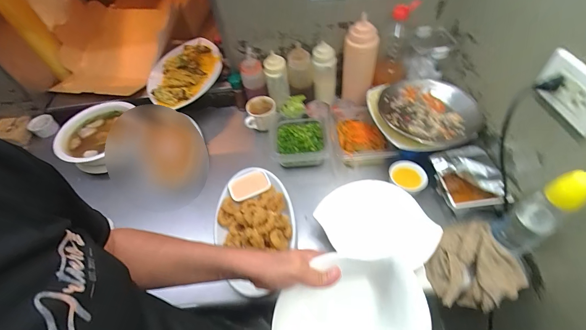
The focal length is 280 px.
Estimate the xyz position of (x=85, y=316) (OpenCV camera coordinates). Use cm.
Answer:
(-13.5, 9.9, 18.5)

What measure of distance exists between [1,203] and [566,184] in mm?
609

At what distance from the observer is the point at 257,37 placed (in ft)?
2.322

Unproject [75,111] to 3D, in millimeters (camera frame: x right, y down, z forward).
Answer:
(-627, -154, 818)

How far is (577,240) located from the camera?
20.28 inches

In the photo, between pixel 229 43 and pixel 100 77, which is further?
pixel 100 77

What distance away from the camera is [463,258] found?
1.768 feet

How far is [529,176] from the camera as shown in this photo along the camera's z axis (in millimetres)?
582

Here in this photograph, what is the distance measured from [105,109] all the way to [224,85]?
0.345 metres

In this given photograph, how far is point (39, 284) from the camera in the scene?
0.582 ft

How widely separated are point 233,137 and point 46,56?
2.081 feet

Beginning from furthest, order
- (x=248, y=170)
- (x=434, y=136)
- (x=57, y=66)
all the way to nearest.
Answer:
(x=57, y=66)
(x=248, y=170)
(x=434, y=136)

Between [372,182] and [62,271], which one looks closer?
[62,271]

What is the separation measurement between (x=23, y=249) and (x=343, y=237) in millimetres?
476

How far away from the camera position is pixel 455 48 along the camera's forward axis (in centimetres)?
69.1

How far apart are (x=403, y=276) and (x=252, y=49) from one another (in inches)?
24.44

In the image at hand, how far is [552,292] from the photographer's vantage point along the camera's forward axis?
1.877 ft

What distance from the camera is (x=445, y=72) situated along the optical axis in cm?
75.3

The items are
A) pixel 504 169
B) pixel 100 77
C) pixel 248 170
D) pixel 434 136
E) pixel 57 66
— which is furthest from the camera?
pixel 100 77

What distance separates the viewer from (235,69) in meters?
0.769

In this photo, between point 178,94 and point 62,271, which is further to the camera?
point 178,94

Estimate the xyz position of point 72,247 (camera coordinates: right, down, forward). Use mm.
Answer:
(-170, 64, 219)

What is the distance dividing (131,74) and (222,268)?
0.973 metres
